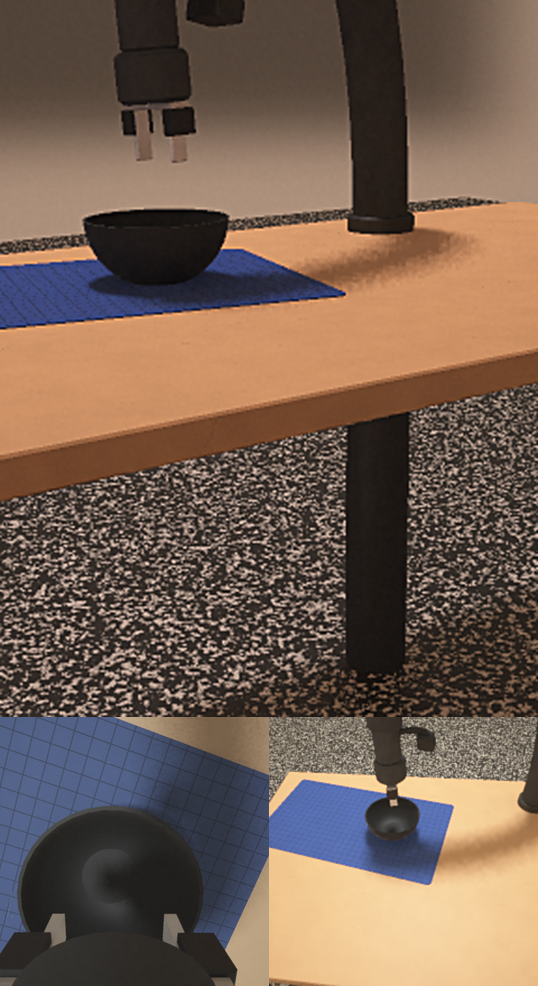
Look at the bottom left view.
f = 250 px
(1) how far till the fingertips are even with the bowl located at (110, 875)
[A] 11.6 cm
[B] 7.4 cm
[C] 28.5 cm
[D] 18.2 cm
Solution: A
